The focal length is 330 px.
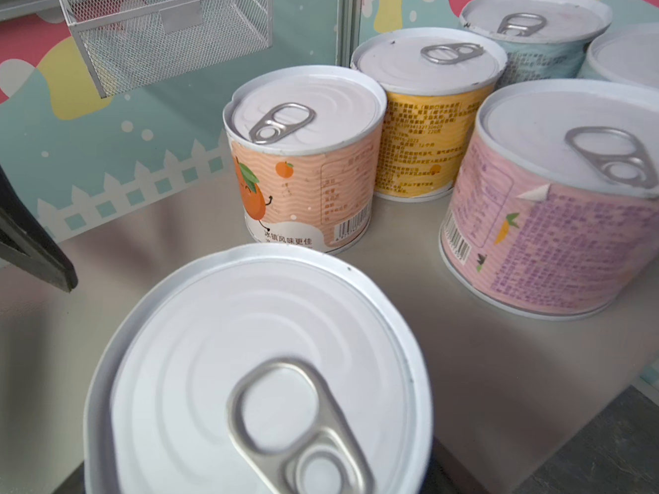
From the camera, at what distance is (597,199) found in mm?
120

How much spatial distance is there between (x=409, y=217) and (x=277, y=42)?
581 millimetres

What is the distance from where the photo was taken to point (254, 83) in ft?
0.564

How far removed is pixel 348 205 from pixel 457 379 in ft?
0.267

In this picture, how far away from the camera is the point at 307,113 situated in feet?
0.509

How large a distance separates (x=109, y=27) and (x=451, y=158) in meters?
0.391

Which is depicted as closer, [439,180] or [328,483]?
[328,483]

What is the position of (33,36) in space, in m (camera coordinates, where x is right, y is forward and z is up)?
(-0.413, 0.403, 0.277)

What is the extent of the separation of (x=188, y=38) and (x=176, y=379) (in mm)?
456

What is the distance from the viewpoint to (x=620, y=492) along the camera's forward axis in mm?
434

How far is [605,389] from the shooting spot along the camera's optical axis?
0.464ft

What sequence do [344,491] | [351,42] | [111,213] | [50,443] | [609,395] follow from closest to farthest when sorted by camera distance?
1. [344,491]
2. [50,443]
3. [609,395]
4. [111,213]
5. [351,42]

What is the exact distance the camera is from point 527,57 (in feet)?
0.661

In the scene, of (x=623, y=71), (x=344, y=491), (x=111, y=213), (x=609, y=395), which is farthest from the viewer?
(x=111, y=213)

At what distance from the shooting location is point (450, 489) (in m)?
0.080

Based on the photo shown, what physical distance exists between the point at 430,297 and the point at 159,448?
132 mm

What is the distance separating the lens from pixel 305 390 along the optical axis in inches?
2.76

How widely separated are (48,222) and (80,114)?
0.676 ft

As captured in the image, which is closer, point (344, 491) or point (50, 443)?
point (344, 491)

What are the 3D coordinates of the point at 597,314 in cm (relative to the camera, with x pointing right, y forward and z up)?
(11.0, 16.3, -2.7)

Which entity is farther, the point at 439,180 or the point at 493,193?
the point at 439,180

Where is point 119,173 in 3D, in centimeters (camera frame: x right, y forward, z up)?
(-40.2, 57.8, 13.3)

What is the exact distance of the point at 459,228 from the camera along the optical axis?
6.45 inches
